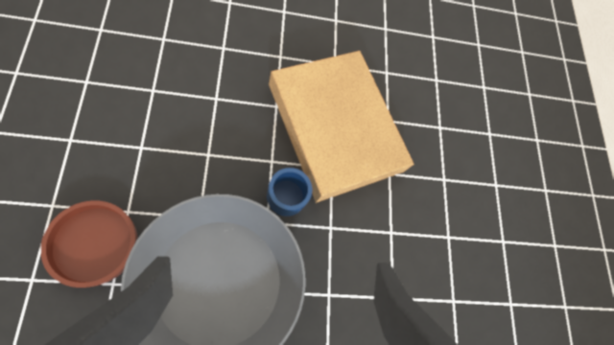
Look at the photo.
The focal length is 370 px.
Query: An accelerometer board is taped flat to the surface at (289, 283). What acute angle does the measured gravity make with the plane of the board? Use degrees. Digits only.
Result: 27
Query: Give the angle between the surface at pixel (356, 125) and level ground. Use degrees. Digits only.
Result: 0
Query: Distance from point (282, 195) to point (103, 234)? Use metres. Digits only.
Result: 0.15
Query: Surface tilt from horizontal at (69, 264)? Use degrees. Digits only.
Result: 0
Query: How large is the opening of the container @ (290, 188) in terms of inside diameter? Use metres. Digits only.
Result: 0.03
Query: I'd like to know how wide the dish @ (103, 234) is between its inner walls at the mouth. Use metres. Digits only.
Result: 0.06
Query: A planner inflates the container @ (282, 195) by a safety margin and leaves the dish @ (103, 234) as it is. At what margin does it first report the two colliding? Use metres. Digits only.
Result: 0.11
